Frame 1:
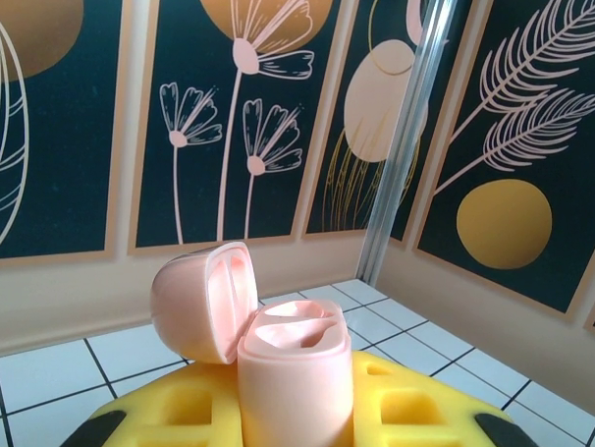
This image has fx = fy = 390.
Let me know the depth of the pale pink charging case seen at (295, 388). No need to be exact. About 61 mm.
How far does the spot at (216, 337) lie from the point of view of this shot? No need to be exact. It's roughly 72 mm from the lens.
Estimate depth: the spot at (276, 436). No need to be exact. Estimated at 62 mm.
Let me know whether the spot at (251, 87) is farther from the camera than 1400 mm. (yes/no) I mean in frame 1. no
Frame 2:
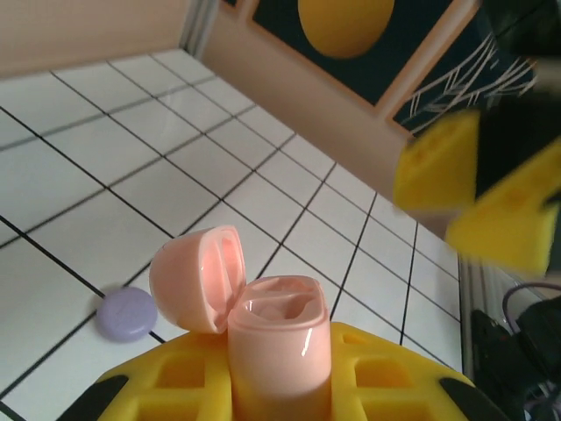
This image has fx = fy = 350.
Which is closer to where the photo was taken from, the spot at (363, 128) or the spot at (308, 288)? The nearer one is the spot at (308, 288).
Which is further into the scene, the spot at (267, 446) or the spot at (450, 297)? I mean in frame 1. That would be the spot at (450, 297).
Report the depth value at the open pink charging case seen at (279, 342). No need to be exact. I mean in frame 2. That's 61 mm.
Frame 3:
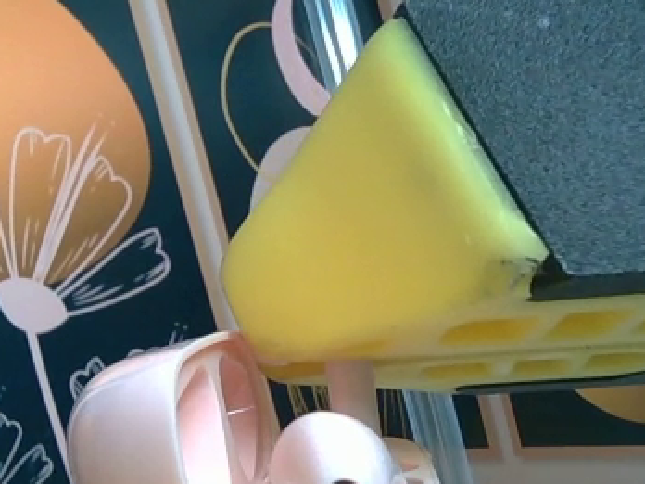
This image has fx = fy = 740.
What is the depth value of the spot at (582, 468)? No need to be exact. Around 788 mm.
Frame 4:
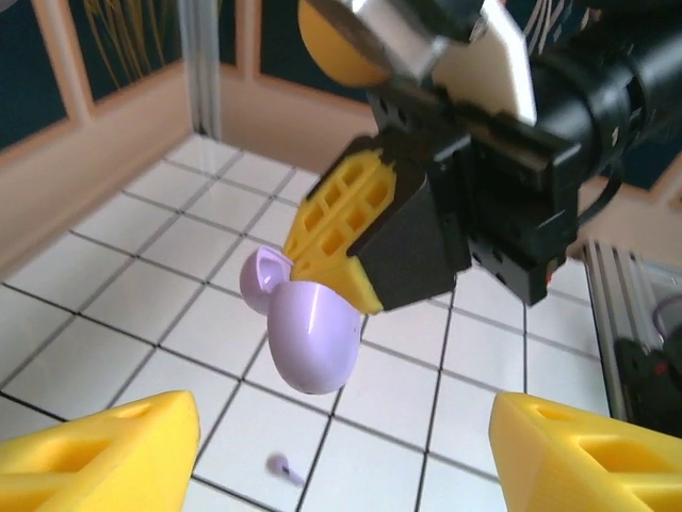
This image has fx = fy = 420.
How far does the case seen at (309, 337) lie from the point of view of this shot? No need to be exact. 129 mm, roughly.
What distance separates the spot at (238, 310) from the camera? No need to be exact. I'd say 499 mm.
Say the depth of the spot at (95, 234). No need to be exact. Roughly 546 mm.
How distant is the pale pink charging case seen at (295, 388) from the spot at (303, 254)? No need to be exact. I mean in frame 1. I'd say 764 mm.
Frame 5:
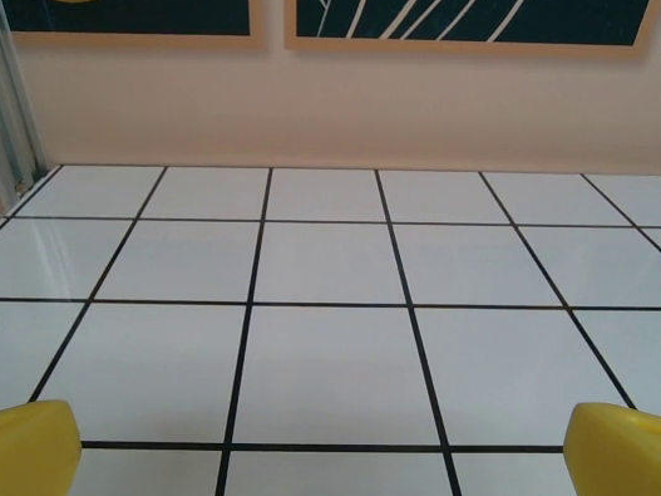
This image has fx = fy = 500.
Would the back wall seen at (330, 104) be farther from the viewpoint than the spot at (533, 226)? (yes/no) yes
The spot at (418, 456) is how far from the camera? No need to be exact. Roughly 224 mm.
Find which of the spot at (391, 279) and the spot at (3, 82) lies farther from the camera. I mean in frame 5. I'd go with the spot at (3, 82).
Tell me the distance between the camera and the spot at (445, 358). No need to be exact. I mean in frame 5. The depth is 275 mm.
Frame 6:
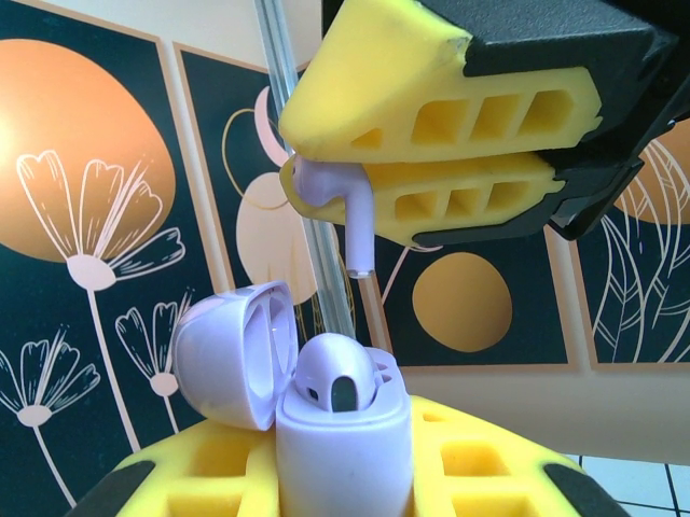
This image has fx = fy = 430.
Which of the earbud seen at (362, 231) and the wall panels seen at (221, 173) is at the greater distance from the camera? That would be the wall panels.
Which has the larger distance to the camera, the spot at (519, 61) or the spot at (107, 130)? The spot at (107, 130), I'd say.
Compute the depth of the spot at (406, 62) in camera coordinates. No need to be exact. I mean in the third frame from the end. It's roughly 128 mm from the lens.
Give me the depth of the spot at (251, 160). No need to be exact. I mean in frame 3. About 767 mm.
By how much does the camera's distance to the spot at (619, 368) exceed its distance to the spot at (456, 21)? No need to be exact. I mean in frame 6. 564 mm.
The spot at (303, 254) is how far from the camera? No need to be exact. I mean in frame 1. The camera is 824 mm from the spot at (303, 254).
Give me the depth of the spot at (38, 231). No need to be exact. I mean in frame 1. Maybe 474 mm.
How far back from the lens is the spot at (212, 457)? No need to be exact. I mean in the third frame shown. The spot at (212, 457) sits about 76 mm away.
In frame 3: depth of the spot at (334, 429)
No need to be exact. Close to 68 mm.
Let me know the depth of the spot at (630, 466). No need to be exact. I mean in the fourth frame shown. 67 mm.
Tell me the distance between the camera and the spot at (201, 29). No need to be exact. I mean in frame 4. 682 mm, roughly.
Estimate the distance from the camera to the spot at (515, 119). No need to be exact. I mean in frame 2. Its depth is about 182 mm.
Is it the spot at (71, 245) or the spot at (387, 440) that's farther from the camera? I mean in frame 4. The farther one is the spot at (71, 245).
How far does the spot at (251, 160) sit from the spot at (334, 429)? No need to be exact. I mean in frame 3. Roughly 710 mm in a straight line.
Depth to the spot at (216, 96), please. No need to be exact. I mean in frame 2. Approximately 647 mm.
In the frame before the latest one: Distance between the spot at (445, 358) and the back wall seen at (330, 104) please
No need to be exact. Best guess: 292 mm.
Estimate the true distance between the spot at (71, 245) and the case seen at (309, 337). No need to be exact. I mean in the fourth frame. About 517 mm.
